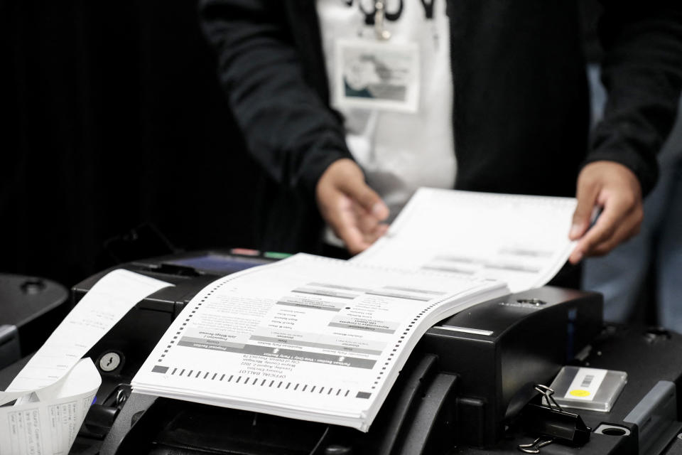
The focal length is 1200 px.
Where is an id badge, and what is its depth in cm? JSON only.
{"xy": [376, 75], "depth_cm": 145.4}
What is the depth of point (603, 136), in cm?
135.7
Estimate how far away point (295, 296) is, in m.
1.023
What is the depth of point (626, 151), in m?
1.326
